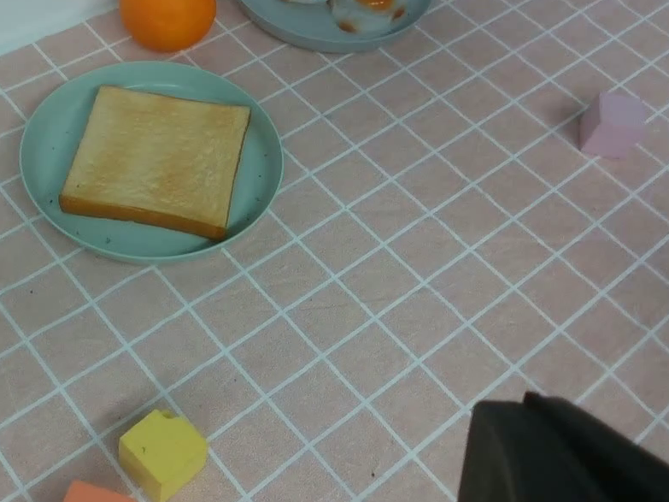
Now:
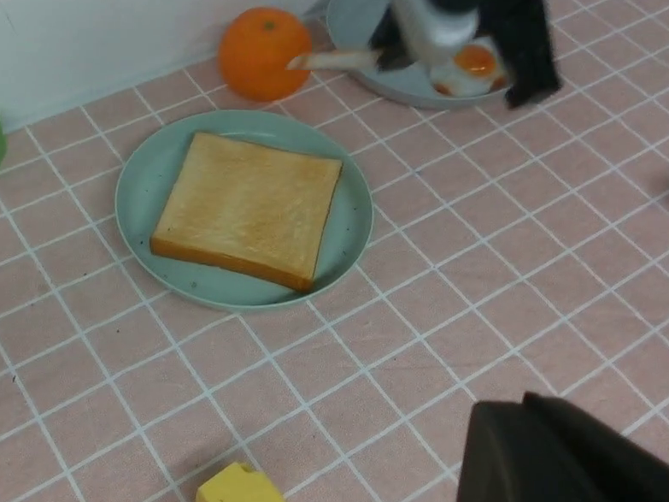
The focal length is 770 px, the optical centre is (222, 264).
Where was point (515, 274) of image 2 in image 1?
[423, 210]
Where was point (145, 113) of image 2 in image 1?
[47, 69]
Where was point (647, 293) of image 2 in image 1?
[548, 220]
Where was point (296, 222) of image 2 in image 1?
[207, 171]
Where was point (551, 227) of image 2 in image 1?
[455, 162]
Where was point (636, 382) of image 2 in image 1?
[540, 305]
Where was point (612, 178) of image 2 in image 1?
[512, 111]
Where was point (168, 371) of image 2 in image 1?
[86, 328]
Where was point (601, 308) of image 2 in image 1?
[505, 237]
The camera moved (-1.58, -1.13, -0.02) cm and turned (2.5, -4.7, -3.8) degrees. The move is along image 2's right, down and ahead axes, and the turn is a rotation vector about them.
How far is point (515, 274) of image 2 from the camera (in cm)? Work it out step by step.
Match in image 1: (423, 210)
Lens distortion: small
With the camera's turn undone = (423, 210) rotated by (-2.5, 4.7, 3.8) degrees = (494, 259)
Disparity in x = 494 - 515 = -21 px
Pixels from centre = 494 - 222 = 272 px
Depth = (focal length * move right - pixels from centre * move ahead) / disparity = (770 * (-1.58) - 272 * (-0.02)) / (-21) = (-1216.6 - (-5.44)) / (-21) = -1211.16 / (-21) = 57.7 cm
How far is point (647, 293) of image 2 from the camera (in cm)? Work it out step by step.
Match in image 1: (548, 220)
Lens distortion: small
With the camera's turn undone = (548, 220) rotated by (-2.5, 4.7, 3.8) degrees = (626, 277)
Disparity in x = 626 - 647 = -21 px
Pixels from centre = 626 - 222 = 404 px
Depth = (focal length * move right - pixels from centre * move ahead) / disparity = (770 * (-1.58) - 404 * (-0.02)) / (-21) = (-1216.6 - (-8.08)) / (-21) = -1208.52 / (-21) = 57.5 cm
